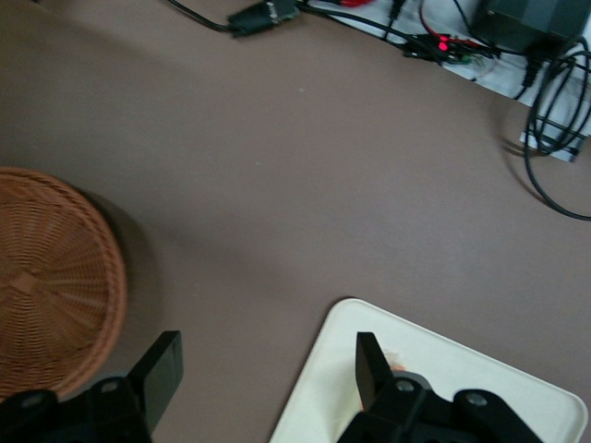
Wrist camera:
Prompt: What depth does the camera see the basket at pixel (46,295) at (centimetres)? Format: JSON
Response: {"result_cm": 46.4}

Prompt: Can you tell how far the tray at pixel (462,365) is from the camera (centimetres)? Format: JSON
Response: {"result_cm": 48.5}

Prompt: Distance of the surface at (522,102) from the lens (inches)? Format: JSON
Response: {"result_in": 18.8}

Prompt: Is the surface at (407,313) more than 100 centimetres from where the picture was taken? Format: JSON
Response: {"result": false}

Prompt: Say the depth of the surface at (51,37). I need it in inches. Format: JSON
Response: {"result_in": 18.7}

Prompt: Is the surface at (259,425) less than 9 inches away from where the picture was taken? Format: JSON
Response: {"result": false}

